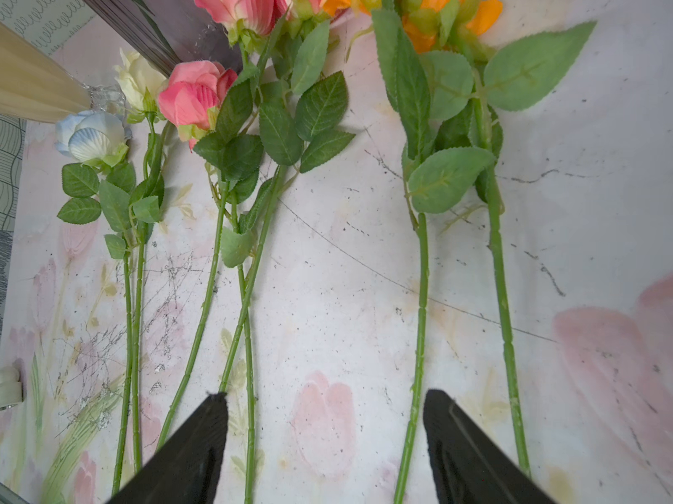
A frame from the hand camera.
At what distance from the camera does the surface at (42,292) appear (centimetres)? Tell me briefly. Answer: The surface at (42,292) lies at roughly 42.8 cm from the camera.
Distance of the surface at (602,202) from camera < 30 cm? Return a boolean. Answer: true
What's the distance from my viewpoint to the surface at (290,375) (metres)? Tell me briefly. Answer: Seen from the camera, the surface at (290,375) lies at a depth of 0.230 m.
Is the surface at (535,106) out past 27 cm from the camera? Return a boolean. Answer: false
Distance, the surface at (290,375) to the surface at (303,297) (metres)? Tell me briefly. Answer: Measured in 3D, the distance from the surface at (290,375) to the surface at (303,297) is 0.060 m.
